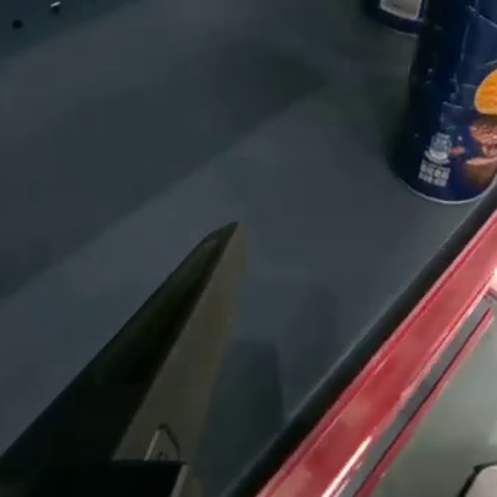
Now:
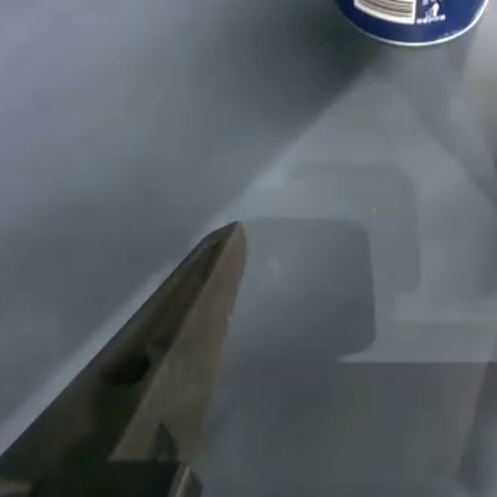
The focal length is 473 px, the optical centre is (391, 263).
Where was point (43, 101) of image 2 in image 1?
[112, 82]
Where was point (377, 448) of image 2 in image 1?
[303, 260]
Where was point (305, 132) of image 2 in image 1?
[273, 112]
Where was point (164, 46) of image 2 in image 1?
[190, 62]
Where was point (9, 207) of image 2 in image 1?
[89, 134]
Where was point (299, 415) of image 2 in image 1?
[260, 243]
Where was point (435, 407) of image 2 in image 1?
[337, 244]
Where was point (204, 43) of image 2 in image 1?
[215, 63]
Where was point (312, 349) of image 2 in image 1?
[270, 214]
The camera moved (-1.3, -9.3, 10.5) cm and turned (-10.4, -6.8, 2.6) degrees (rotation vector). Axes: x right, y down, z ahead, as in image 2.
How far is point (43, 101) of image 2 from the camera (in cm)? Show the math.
Same point in image 1: (112, 82)
Lens distortion: small
With the camera's turn undone = (112, 82) rotated by (10.4, 6.8, -2.6) degrees = (153, 3)
Parallax in x = 153 − 43 = 110 px
Pixels from centre = 153 − 391 = -238 px
Depth = (focal length × move right − pixels from centre × move ahead) ÷ parallax = (473 × (-1.3) − (-238) × 10.5) ÷ 110 = (-614.9 − (-2499)) ÷ 110 = 1884.1 ÷ 110 = 17.1 cm
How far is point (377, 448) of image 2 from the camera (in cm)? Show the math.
Same point in image 1: (303, 260)
Lens distortion: small
With the camera's turn undone = (303, 260) rotated by (10.4, 6.8, -2.6) degrees = (357, 176)
Parallax in y = 176 − 448 = -272 px
Pixels from centre = 176 − 263 = -87 px
Depth = (focal length × move down − pixels from centre × move ahead) ÷ parallax = (473 × (-9.3) − (-87) × 10.5) ÷ (-272) = (-4398.9 − (-913.5)) ÷ (-272) = -3485.4 ÷ (-272) = 12.8 cm
